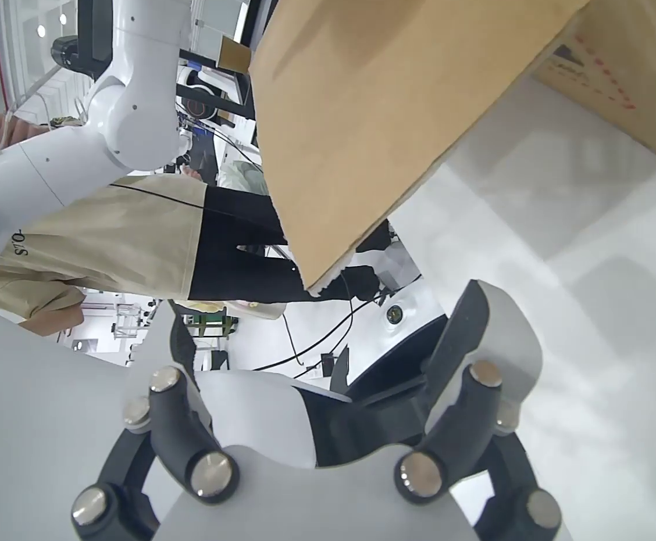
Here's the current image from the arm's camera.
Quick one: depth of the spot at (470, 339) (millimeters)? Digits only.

82

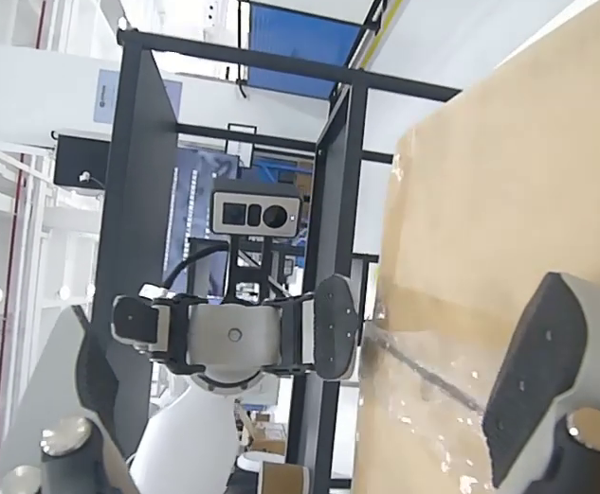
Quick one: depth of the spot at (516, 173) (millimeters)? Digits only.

143

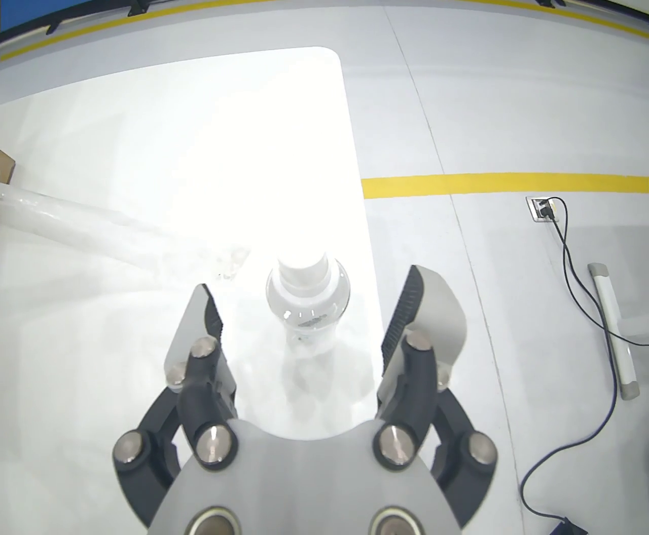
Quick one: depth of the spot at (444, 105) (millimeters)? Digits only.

1121

